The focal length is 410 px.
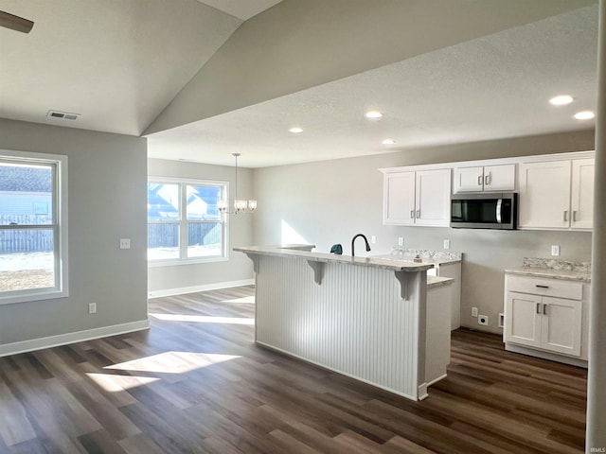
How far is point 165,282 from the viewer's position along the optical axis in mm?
7484

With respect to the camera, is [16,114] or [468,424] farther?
[16,114]

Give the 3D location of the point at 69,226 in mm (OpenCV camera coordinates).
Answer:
(-2683, -5, 4770)

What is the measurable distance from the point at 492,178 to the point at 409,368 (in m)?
2.64

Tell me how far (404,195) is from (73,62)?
4.11 meters

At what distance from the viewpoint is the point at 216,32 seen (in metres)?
3.67

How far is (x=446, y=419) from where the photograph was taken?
3.05 meters

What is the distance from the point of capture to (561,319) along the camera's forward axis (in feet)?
13.9

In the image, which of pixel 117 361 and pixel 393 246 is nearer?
pixel 117 361

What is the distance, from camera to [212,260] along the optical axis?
818 centimetres

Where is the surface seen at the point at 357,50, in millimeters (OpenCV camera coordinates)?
(360, -1169, 2746)

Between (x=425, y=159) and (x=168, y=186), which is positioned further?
(x=168, y=186)

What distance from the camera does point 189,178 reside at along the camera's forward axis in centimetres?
771

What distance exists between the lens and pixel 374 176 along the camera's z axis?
21.3 ft

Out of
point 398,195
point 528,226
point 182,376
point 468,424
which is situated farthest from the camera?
point 398,195

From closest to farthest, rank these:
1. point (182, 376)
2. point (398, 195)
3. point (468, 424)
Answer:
point (468, 424) → point (182, 376) → point (398, 195)

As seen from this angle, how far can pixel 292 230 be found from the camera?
805 centimetres

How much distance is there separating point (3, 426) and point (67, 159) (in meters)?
2.89

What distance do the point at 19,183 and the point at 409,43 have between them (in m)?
4.34

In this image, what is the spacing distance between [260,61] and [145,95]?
1.60 meters

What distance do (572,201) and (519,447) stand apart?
2704 millimetres

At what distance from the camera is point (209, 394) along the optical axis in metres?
3.42

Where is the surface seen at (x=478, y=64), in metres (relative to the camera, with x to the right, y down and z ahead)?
(1.09, -1.01, 2.57)
